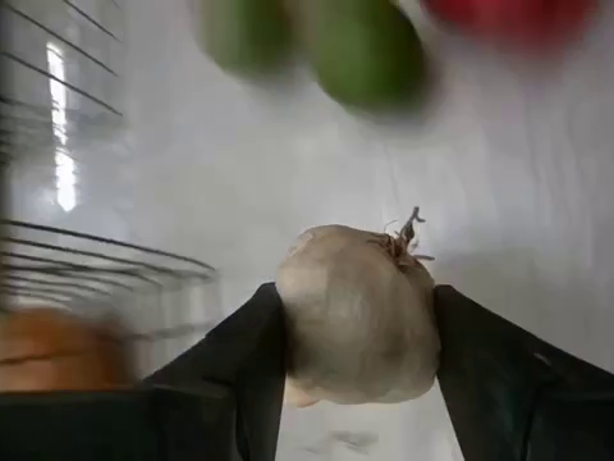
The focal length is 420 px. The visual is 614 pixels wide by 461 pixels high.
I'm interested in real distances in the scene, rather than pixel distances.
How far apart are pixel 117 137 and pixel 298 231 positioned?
17.6 cm

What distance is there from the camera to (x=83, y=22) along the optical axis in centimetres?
34.7

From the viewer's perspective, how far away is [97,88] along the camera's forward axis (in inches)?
12.89

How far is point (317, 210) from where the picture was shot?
215mm

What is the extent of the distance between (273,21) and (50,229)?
24.8 cm

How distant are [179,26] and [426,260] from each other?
229mm

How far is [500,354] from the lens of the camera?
68 mm

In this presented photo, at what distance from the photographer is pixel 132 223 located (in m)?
0.292

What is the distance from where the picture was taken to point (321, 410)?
0.204 m

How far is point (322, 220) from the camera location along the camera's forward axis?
0.213 meters

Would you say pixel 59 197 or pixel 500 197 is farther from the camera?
pixel 59 197

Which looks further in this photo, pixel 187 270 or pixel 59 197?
pixel 59 197

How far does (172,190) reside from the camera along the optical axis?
274 mm

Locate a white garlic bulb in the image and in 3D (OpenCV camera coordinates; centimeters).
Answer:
(358,314), at (1.2, 1.8, 9.1)

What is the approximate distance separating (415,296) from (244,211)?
159mm

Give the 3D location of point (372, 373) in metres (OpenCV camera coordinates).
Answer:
(0.015, 0.031, 0.091)

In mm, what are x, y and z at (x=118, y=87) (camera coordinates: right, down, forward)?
(-141, -107, 314)

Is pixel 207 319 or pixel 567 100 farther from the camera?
pixel 207 319
